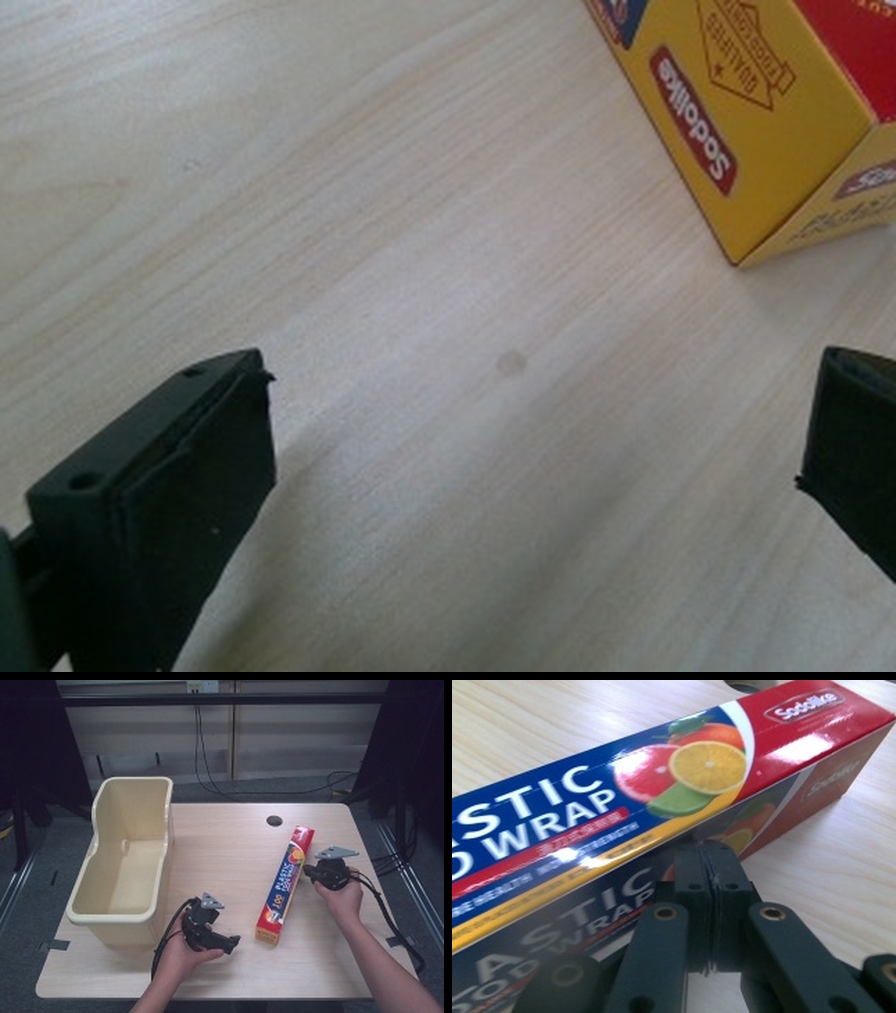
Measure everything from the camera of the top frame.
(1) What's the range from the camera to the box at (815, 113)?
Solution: The camera is 4.5 inches from the box at (815, 113).
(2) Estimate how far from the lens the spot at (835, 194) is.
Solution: That's 4.9 inches.
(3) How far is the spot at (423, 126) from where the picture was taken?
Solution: I'd say 6.1 inches.
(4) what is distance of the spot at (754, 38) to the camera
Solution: 4.8 inches from the camera.
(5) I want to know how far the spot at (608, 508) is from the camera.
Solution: It's 4.9 inches away.
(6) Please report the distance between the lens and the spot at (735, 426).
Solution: 5.3 inches, roughly.
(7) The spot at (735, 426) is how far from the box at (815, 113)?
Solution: It comes to 2.7 inches.
